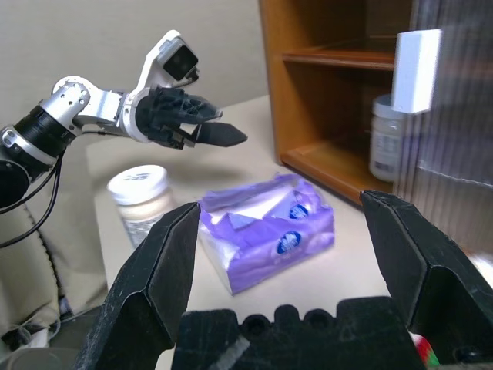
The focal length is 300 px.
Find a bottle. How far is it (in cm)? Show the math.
Pixel: (141, 192)
Endpoints: (120, 213), (170, 191)
Apparent size = √((170 − 120)² + (213 − 191)²) = 55 px
True size ≈ 5.1 cm
Distance from the camera = focal length × true size / apparent size = 300 × 5.1 / 55 = 27.8 cm
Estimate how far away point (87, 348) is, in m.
0.06
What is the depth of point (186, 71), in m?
0.36
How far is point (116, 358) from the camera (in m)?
0.06
